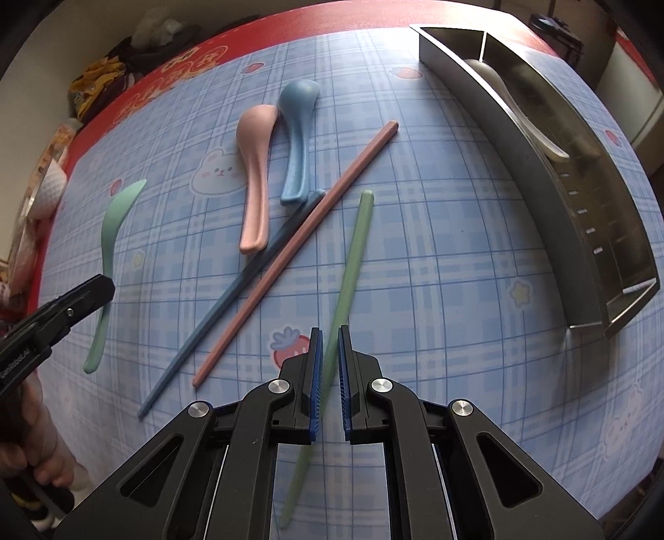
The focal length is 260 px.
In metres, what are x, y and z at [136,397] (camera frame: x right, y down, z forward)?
(-0.157, 0.100, 0.149)

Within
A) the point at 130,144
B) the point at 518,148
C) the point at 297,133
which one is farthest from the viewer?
the point at 130,144

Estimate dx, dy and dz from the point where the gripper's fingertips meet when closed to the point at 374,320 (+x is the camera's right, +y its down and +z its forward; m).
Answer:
(0.023, -0.013, 0.001)

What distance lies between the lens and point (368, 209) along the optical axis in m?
0.145

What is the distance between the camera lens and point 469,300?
0.400ft

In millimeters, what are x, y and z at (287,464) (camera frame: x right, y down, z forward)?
(-23, 110, 119)

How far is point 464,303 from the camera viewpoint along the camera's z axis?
0.122 m

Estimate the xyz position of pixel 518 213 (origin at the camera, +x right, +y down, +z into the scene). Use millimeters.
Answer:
(120, -39, 125)

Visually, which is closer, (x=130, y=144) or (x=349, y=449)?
(x=349, y=449)

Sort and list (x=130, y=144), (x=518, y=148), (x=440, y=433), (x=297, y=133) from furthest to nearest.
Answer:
(x=130, y=144)
(x=297, y=133)
(x=518, y=148)
(x=440, y=433)

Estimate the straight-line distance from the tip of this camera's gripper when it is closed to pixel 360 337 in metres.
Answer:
0.016

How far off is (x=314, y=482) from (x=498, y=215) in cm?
19.3

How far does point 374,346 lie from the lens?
0.127 m

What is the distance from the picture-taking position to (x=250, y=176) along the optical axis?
0.161 meters

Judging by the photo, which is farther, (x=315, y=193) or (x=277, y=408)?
(x=315, y=193)

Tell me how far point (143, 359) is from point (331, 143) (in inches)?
8.50

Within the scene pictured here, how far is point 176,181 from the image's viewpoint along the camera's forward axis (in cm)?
19.1

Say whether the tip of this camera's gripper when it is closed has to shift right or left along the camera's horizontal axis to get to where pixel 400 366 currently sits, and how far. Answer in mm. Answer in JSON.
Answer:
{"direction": "right", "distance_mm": 36}

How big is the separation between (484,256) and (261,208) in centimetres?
13.6

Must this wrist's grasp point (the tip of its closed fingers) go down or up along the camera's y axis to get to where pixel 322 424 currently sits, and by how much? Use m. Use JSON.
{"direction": "down", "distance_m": 0.044}

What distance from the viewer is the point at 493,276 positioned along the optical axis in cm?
12.2

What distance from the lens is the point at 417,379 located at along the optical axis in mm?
118

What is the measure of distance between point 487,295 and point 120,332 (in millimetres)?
275

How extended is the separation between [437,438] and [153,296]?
201mm

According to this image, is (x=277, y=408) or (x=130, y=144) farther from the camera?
(x=130, y=144)

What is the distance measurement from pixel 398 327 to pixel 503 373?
0.222 ft

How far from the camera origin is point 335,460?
0.115 meters
